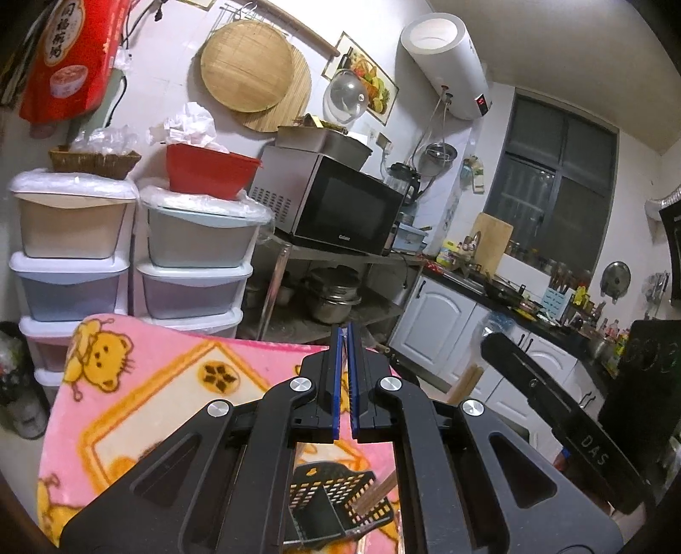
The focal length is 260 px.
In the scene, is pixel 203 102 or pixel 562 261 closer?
pixel 203 102

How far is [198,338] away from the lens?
1.786 feet

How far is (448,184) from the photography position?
1.85 metres

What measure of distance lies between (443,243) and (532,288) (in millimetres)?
870

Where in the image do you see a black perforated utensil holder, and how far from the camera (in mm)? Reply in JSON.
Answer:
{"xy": [317, 496], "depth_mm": 230}

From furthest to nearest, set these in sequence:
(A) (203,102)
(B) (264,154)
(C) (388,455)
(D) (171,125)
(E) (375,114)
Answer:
(E) (375,114), (B) (264,154), (A) (203,102), (D) (171,125), (C) (388,455)

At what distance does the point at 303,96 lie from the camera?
0.91 m

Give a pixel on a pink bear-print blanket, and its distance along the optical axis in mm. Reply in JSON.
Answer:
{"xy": [170, 383], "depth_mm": 384}

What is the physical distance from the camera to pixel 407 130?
1.58 m

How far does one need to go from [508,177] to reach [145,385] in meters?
2.71

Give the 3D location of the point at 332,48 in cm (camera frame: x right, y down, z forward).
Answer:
(-3.4, -99.8, 86.0)

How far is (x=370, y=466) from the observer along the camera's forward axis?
378mm

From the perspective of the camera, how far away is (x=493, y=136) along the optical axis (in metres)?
1.82

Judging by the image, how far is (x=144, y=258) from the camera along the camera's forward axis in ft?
1.67

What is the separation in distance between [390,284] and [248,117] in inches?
55.94

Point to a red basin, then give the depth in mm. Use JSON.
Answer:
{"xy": [209, 170], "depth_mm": 541}

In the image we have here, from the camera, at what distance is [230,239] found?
0.64m

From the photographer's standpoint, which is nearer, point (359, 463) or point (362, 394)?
point (362, 394)

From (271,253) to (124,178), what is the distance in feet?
2.64

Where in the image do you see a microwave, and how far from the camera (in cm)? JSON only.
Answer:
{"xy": [340, 209], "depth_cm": 83.6}

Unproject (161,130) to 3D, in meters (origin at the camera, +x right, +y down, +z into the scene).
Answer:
(-0.451, -0.357, 0.481)
